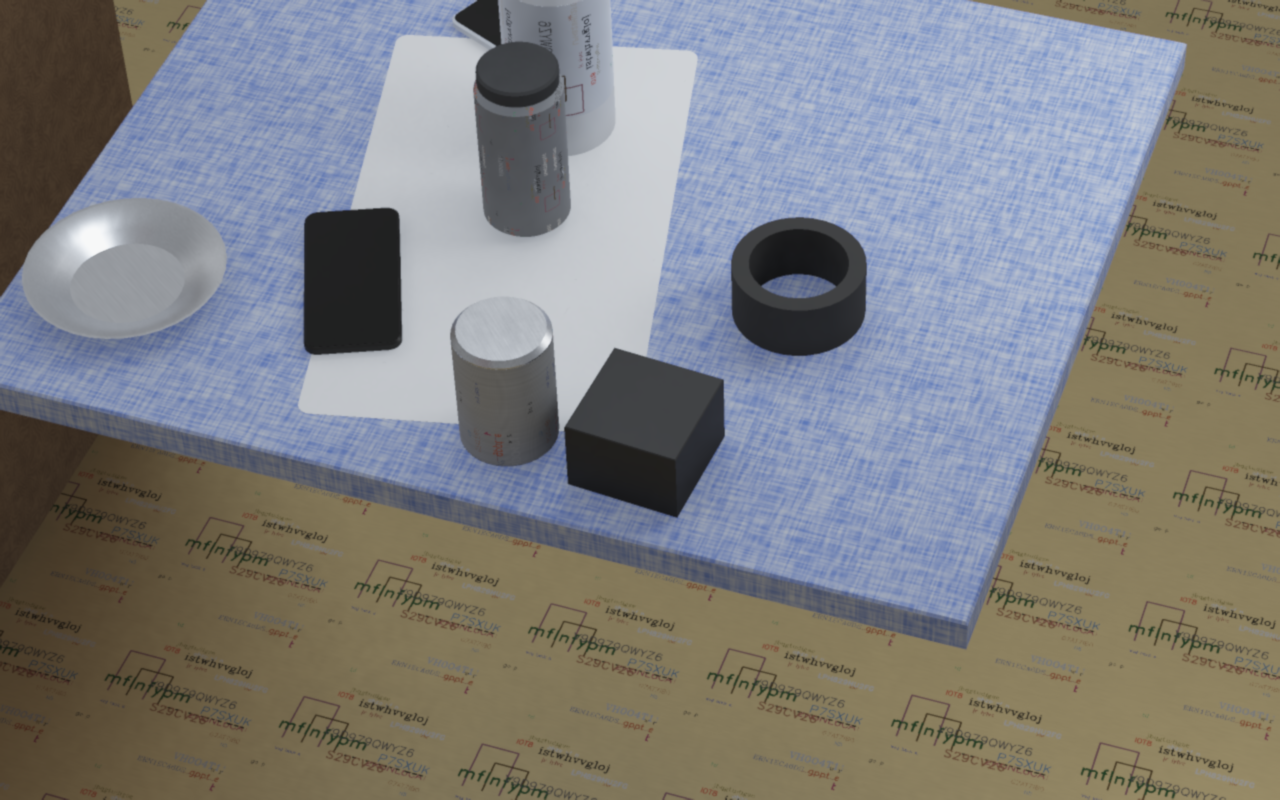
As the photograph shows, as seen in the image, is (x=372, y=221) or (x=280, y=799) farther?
(x=280, y=799)

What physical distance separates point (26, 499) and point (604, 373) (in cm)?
100.7

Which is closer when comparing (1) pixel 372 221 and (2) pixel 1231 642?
(1) pixel 372 221

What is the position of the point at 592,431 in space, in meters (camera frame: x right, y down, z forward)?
(-0.034, 0.023, 2.415)

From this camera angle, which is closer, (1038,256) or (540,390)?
(540,390)

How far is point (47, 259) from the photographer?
2.627m

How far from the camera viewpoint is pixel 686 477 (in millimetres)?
2430

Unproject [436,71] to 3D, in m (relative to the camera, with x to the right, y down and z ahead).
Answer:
(-0.169, -0.272, 2.794)

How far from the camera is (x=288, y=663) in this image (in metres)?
3.189

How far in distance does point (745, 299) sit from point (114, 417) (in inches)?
18.99

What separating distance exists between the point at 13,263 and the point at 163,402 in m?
0.652

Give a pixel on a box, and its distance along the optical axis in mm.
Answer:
(645, 432), 2413 mm

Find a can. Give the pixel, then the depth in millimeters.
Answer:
[505,381], 2409 millimeters

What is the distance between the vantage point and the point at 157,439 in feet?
8.310

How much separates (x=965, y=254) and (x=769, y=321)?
0.618 feet

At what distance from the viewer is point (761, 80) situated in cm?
277.4

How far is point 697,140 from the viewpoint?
2.725 m

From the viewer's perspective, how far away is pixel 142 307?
2.602 metres

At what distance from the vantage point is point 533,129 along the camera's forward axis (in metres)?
2.565
